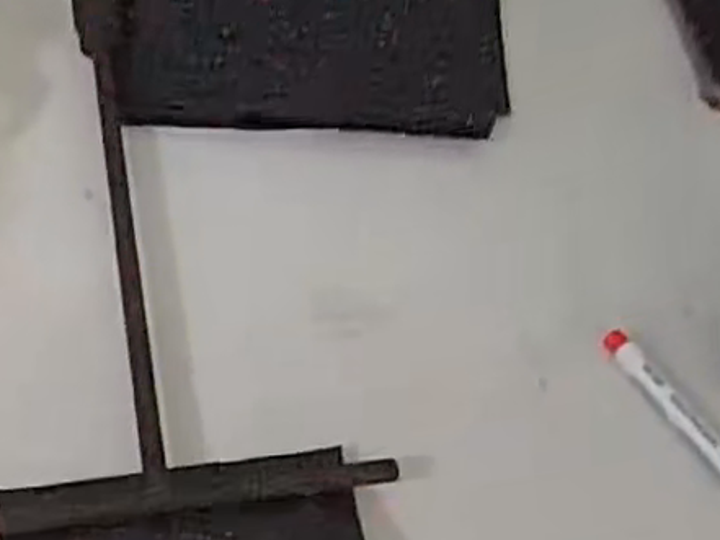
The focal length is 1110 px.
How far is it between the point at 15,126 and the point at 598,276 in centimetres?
28.0

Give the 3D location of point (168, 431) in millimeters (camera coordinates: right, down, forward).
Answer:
(-77, 65, 441)

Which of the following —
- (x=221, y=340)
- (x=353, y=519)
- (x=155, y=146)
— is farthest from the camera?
(x=155, y=146)

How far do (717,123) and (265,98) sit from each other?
0.730 ft

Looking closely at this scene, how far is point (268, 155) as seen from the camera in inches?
20.42

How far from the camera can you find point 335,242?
492 millimetres

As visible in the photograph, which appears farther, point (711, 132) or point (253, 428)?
point (711, 132)

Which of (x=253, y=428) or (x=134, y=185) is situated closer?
(x=253, y=428)

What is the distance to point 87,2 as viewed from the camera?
546 mm

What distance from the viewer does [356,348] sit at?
46.5 centimetres

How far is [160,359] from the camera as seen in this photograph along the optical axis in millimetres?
457

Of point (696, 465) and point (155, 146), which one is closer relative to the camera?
point (696, 465)

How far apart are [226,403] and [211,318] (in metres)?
0.04

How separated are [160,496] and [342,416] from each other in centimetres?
8.5

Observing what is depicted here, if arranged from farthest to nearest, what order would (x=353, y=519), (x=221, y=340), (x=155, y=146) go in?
(x=155, y=146), (x=221, y=340), (x=353, y=519)

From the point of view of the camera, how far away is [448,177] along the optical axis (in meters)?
0.52

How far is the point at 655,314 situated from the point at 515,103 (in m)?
0.13

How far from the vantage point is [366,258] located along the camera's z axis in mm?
488

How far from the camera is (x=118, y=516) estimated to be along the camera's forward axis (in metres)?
0.39

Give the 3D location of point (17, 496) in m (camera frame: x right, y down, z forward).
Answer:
(-0.129, 0.085, 0.403)

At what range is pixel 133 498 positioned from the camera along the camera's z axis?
40.0 cm

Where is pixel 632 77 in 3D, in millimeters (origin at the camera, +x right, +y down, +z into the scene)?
(134, -96, 573)

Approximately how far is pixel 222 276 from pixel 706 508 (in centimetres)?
21.6
